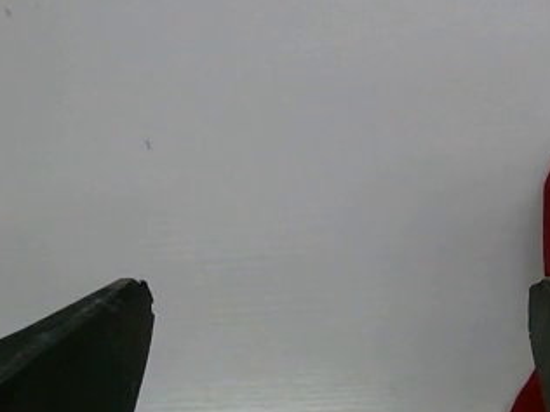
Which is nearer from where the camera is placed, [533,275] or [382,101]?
[533,275]

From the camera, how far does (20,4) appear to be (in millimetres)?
474

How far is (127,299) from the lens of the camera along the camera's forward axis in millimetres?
142

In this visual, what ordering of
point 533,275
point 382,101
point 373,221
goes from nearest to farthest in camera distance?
point 533,275 → point 373,221 → point 382,101

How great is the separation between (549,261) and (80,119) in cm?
28.6

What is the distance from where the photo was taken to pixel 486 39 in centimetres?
41.1

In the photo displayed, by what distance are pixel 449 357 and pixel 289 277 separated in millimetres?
95

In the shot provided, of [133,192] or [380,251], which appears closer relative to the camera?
[380,251]

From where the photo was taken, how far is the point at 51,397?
0.109 metres

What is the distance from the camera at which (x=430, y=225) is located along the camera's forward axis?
36.9 cm

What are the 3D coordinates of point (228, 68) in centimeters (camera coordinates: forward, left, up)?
(43.0, 2.7, 8.5)

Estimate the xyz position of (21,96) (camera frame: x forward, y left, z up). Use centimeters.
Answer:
(44.4, 15.4, 6.7)

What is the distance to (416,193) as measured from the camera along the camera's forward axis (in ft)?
1.240

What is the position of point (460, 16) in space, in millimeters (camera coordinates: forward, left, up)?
(420, -117, 120)

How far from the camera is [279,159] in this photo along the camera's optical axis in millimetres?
400

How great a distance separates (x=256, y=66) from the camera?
1.401ft

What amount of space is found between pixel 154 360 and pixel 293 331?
7.4 cm

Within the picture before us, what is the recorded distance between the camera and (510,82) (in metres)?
0.397

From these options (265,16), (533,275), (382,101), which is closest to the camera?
(533,275)

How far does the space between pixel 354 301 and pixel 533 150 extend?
13.6cm

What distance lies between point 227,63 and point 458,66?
5.62 inches

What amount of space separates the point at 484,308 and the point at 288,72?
18.6cm
